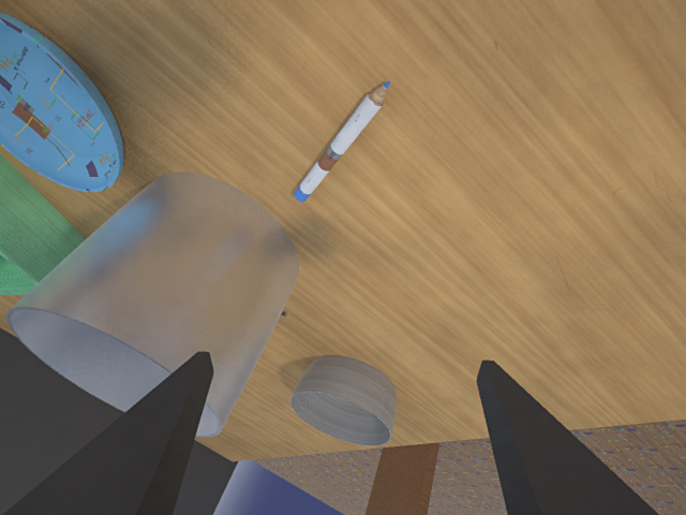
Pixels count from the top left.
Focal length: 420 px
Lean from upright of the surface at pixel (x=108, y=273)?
0°
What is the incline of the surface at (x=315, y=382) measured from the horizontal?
87°
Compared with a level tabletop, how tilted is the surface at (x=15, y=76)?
0°
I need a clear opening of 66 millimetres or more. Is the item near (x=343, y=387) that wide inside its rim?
Yes
